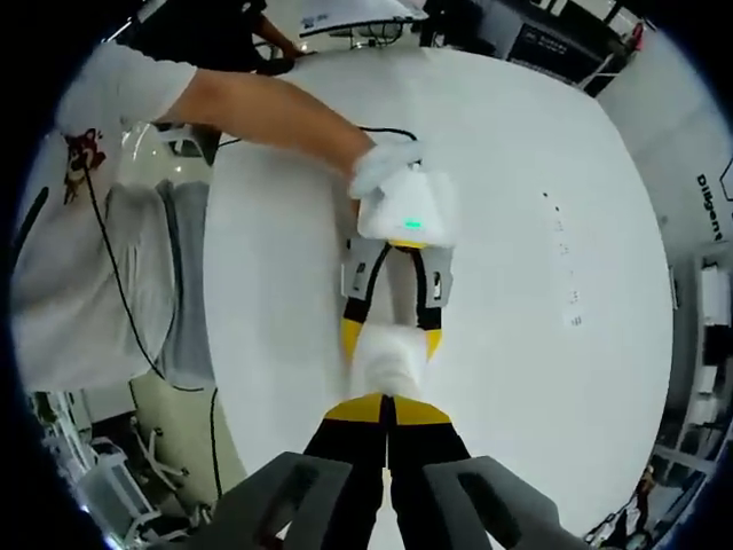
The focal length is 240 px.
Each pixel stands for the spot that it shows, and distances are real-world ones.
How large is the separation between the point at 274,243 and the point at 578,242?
0.52 m

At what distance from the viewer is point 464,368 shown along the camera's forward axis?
1.008 feet

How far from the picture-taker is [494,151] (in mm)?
348

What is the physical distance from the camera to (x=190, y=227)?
0.32 meters

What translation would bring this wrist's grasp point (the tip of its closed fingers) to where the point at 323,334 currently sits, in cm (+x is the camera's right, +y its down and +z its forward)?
(-8.7, 0.7, 18.0)

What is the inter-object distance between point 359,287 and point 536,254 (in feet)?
0.95

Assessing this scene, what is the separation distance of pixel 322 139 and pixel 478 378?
36.1 centimetres

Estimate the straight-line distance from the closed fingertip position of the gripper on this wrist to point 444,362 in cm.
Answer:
20.0

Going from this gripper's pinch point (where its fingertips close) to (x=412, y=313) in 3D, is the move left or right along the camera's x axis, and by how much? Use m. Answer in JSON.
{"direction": "right", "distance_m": 0.030}

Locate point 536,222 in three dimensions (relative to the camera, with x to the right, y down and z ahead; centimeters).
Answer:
(25.9, -10.6, 33.5)

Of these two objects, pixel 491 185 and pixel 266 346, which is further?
pixel 491 185

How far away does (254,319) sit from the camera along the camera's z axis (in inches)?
12.05

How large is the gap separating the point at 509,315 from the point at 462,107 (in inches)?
15.62

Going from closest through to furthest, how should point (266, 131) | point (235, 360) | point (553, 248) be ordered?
point (266, 131), point (235, 360), point (553, 248)

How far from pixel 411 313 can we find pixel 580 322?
31.4 centimetres

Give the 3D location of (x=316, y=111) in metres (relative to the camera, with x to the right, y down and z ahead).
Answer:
(-0.071, -0.192, 0.209)

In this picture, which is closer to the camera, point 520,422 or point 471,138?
point 520,422

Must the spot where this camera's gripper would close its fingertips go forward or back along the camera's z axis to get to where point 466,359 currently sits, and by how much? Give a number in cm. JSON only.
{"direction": "forward", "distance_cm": 18.1}

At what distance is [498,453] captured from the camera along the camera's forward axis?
0.958ft

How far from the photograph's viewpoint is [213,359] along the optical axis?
29.6cm

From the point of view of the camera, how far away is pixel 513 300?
1.048 ft

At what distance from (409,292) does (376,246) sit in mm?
102

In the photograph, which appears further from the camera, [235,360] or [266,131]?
[235,360]

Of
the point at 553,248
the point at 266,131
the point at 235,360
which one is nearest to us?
the point at 266,131

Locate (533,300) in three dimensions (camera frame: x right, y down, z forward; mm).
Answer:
(234, 22, 320)

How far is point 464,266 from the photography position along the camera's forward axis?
32.3cm

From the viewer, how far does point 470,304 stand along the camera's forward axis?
0.32 m
